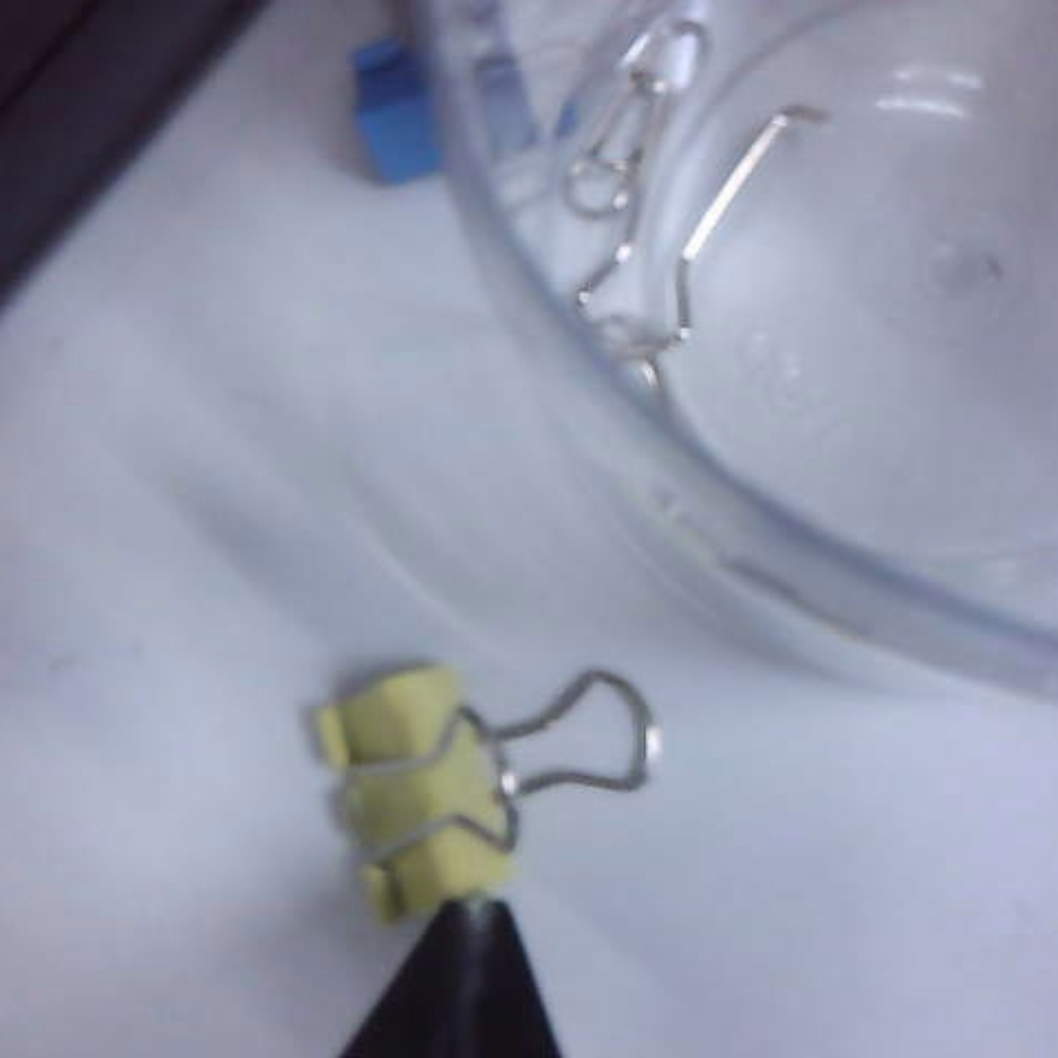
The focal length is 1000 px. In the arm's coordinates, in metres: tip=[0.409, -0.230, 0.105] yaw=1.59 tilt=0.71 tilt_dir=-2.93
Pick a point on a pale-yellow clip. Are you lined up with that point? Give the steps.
Pale-yellow clip: at (422, 785)
Going straight down, the gripper lands at: (529, 892)
Error right in the image ~ -0.013 m
Error up in the image ~ 0.012 m
Image right, in the arm's axes = (cos(yaw), sin(yaw)) = (cos(1.59), sin(1.59)) = (-0.019, 1.000)
Image up, in the arm's axes = (-sin(yaw), cos(yaw)) = (-1.000, -0.019)
Move = error right * image right + error up * image up = -0.013 * (-0.019, 1.000) + 0.012 * (-1.000, -0.019) = (-0.012, -0.013) m
New position = tip + move = (0.409, -0.230) + (-0.012, -0.013) = (0.397, -0.243) m
Distance to move = sqrt((-0.012)**2 + (-0.013)**2) = 0.018 m
Lined up (within 0.02 m)? 0.018 < 0.02, so yes
